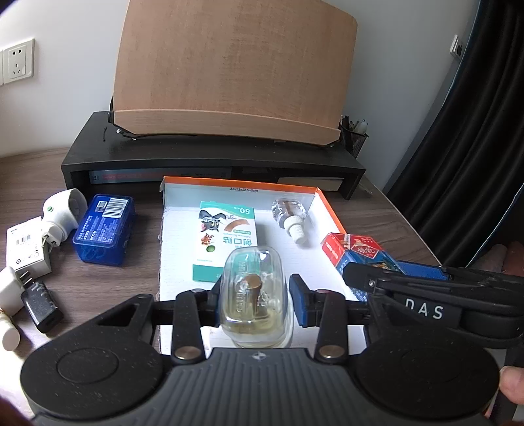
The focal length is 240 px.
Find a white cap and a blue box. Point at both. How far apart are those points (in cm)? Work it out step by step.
White cap: at (293, 223), depth: about 33.2 cm
Blue box: at (102, 234), depth: about 22.8 cm
Gap in the image plane: about 22.0 cm
Depth gap = 33.2 - 22.8 = 10.4 cm
Total distance = sqrt(gap in the image plane^2 + depth gap^2) = sqrt(22.0^2 + 10.4^2) = 24.3 cm
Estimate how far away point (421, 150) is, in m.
0.687
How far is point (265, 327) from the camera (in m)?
0.111
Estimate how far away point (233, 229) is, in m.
0.284
